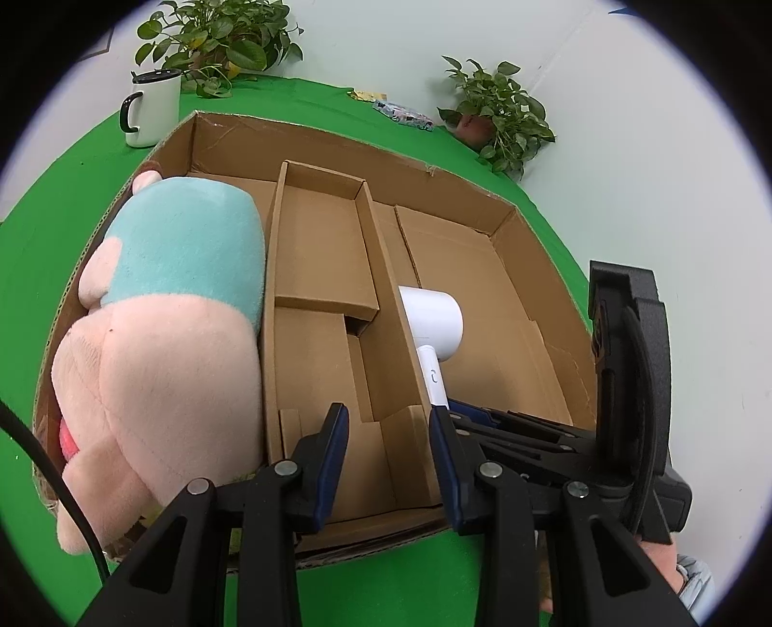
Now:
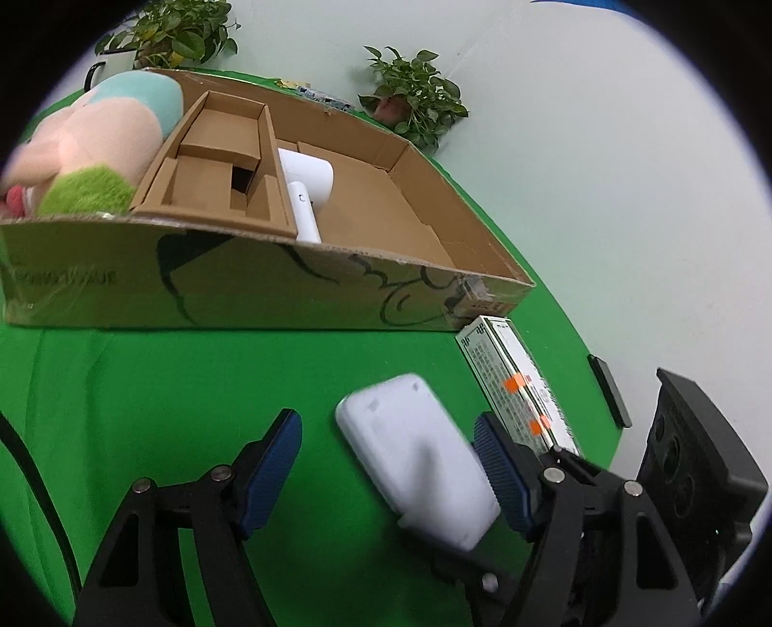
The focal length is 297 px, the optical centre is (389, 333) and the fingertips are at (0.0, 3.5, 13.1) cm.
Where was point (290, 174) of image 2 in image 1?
[417, 331]
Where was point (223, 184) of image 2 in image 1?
[339, 358]
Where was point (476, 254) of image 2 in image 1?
[578, 370]
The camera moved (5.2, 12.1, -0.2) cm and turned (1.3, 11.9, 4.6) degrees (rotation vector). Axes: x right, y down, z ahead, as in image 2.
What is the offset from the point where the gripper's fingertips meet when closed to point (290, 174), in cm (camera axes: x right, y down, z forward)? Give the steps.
Same point in image 1: (417, 331)
Lens distortion: too large to triangulate
Estimated depth ≈ 18.5 cm
Right of the camera ≈ -7.2 cm
Down from the camera ≈ -11.6 cm
From the fingertips = (right, down, depth) - fingertips = (-7.2, -11.6, 18.5) - (0.0, 3.5, 13.1) = (-7.2, -15.1, 5.4) cm
Is that point where the fingertips would close? no
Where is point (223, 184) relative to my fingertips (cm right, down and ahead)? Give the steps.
Same point in image 1: (339, 358)
Lens distortion: too large to triangulate
Estimated depth ≈ 14.9 cm
Right of the camera ≈ -10.6 cm
Down from the camera ≈ -9.5 cm
From the fingertips = (right, down, depth) - fingertips = (-10.6, -9.5, 14.9) - (0.0, 3.5, 13.1) = (-10.6, -13.0, 1.8) cm
Is that point where the fingertips would close? no
